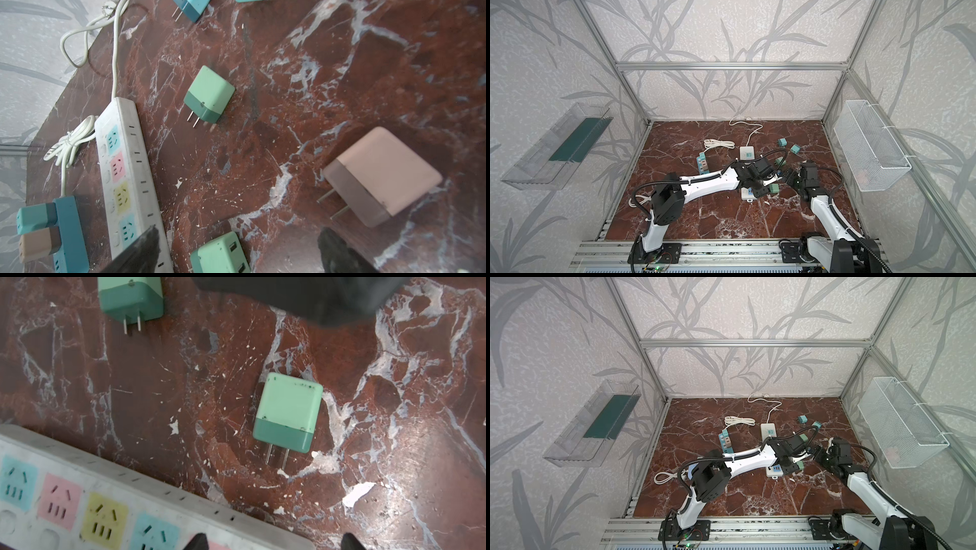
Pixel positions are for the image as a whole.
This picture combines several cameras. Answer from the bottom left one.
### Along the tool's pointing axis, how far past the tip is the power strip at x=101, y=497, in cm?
6.1 cm from the fingertips.

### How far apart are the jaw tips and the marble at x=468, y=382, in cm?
17.1 cm in a straight line.

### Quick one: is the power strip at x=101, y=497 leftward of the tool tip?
Yes

